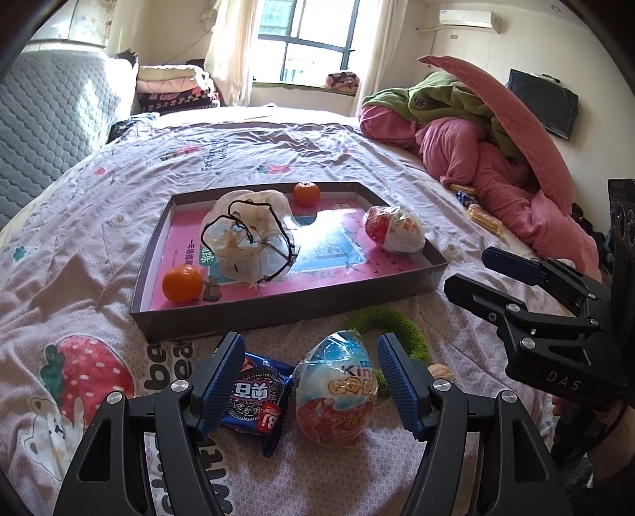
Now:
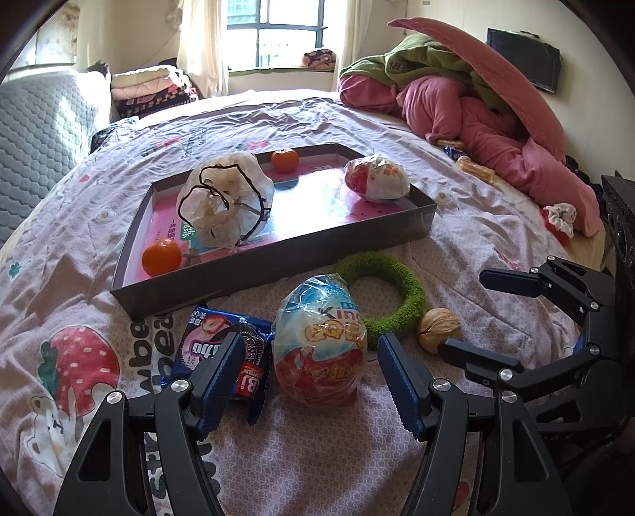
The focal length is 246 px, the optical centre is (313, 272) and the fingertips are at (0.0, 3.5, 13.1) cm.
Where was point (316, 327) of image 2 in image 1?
[339, 382]
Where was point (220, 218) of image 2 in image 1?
[244, 253]
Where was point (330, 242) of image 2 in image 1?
[348, 293]
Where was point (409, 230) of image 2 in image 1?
[419, 285]
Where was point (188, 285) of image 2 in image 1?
[211, 318]
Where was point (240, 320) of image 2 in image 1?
[263, 363]
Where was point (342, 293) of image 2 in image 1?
[361, 352]
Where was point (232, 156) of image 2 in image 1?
[264, 192]
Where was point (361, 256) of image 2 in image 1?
[375, 310]
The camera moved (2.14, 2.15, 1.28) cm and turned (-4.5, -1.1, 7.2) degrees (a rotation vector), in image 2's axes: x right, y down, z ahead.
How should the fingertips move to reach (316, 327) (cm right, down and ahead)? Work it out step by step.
Same point in image 1: (339, 382)
Lens distortion: too large to triangulate
Depth by eye ≈ 11.4 cm
Right of the camera = (x - centre x) · depth / focal length = (316 - 313) · 11.4 / 246 = 0.1 cm
Down from the camera = (y - centre y) · depth / focal length = (327 - 272) · 11.4 / 246 = 2.5 cm
From the fingertips = (right, down, depth) - fingertips = (0.1, 2.5, 11.4) - (0.0, 3.5, 13.1) = (0.1, -1.0, -1.7) cm
Between the fingers? maybe
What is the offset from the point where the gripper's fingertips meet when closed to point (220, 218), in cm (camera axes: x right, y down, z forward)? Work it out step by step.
Same point in image 1: (244, 253)
Lens distortion: too large to triangulate
Depth by eye ≈ 19.8 cm
Right of the camera ≈ -8.1 cm
Down from the camera ≈ -4.7 cm
From the fingertips = (right, down, depth) - fingertips = (-8.1, -4.7, 19.8) - (0.0, 3.5, 13.1) = (-8.1, -8.2, 6.7) cm
Between the fingers? no
